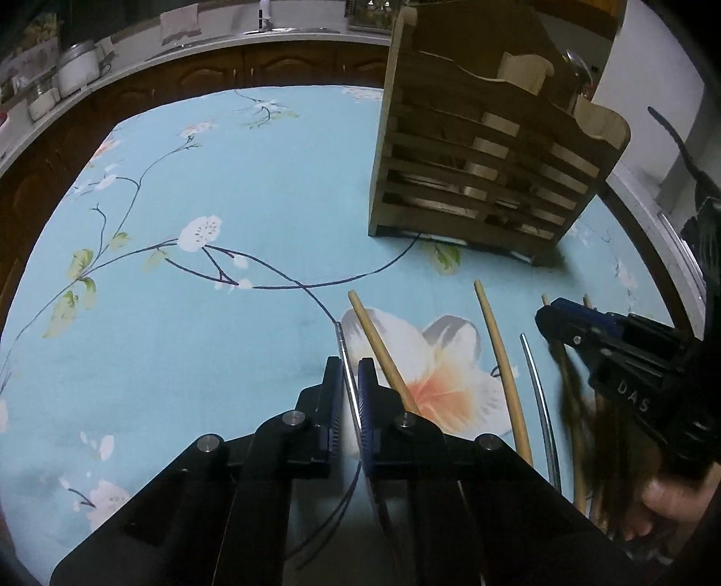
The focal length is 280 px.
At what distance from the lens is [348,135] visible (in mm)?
251

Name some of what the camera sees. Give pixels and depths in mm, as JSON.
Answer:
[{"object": "blue floral tablecloth", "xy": [225, 180], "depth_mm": 194}, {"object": "thin metal chopstick", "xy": [344, 355], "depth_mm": 130}, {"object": "slatted wooden utensil holder", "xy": [482, 180], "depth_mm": 132}, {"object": "wooden chopstick", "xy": [378, 347], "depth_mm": 134}]

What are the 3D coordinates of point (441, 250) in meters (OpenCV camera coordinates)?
(0.062, -0.030, 0.175)

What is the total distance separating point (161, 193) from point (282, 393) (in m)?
0.19

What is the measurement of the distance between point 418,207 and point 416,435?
0.13 meters

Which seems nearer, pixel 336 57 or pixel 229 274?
pixel 229 274

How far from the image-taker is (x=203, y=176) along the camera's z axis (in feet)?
0.64

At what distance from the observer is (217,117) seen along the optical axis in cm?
26.4

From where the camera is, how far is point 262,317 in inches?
5.36

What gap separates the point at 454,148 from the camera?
0.391ft

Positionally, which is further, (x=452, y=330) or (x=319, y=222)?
(x=319, y=222)

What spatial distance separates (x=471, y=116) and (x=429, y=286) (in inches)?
3.85

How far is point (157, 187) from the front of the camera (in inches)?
7.31

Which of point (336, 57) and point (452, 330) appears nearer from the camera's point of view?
point (452, 330)

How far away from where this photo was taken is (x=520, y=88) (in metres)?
0.08

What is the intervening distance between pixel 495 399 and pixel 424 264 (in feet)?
0.29

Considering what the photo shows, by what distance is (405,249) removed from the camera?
0.17 meters

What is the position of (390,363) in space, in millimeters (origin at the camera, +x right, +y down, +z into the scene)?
(21, 32, 130)
